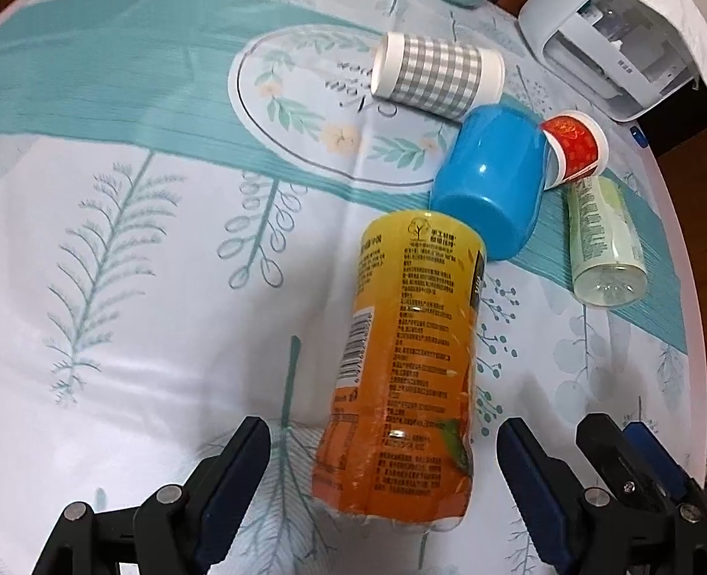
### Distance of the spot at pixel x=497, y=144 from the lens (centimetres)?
19.7 centimetres

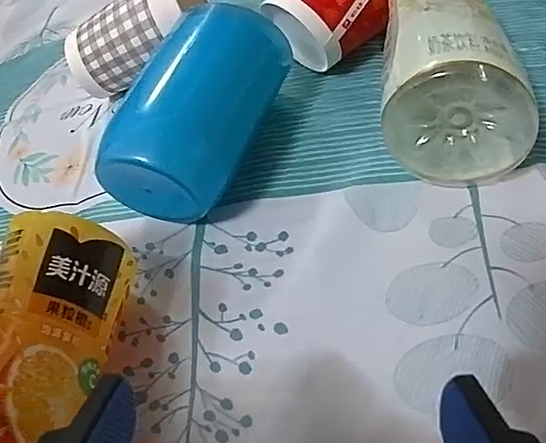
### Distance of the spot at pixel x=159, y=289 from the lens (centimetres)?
22.6 centimetres

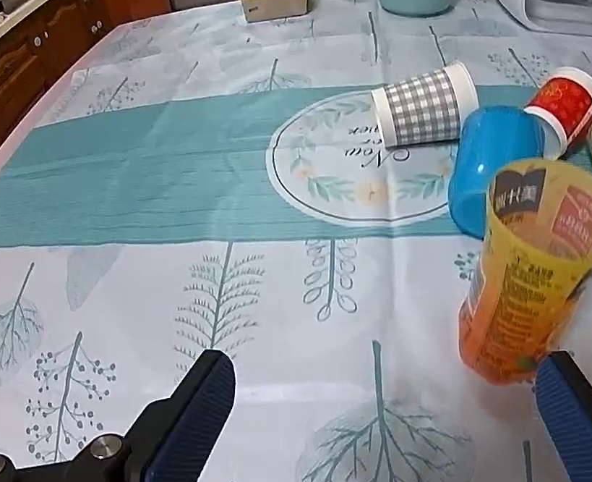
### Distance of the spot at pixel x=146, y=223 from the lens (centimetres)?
38.2 centimetres

